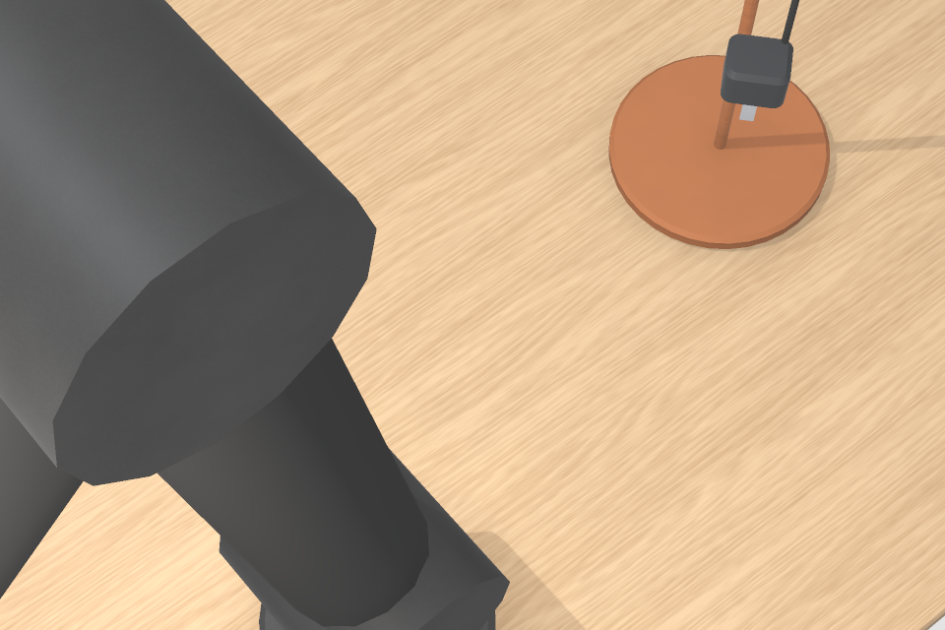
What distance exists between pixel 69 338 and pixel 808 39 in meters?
0.88

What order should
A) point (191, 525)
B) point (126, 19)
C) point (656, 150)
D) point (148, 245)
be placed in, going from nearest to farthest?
point (148, 245) → point (126, 19) → point (191, 525) → point (656, 150)

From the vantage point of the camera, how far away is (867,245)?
3.634 ft

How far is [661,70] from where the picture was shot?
1.15 metres

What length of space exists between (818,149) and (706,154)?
0.08 meters

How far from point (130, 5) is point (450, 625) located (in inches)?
19.06

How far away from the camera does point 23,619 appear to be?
1.01 meters

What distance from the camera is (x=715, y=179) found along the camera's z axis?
1115mm

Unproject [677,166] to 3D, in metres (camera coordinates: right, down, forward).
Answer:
(0.139, -0.100, 1.120)

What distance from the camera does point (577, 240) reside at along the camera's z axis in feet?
3.65

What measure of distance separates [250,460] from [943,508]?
23.48 inches

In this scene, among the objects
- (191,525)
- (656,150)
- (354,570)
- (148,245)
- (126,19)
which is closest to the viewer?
(148,245)

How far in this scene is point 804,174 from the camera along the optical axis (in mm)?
1116

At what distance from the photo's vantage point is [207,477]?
57.2cm

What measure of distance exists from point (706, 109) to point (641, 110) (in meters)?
0.04

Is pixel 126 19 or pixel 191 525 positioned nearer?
pixel 126 19

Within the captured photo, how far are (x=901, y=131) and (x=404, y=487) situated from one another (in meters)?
0.55

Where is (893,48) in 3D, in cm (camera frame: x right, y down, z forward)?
(29.9, -18.9, 117.5)

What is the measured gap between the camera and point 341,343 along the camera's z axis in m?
1.08

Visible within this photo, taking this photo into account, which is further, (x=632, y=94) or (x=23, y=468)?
(x=632, y=94)

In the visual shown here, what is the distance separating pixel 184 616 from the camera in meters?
1.01

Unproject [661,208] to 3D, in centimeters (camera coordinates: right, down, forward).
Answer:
(12.7, -7.1, 110.7)
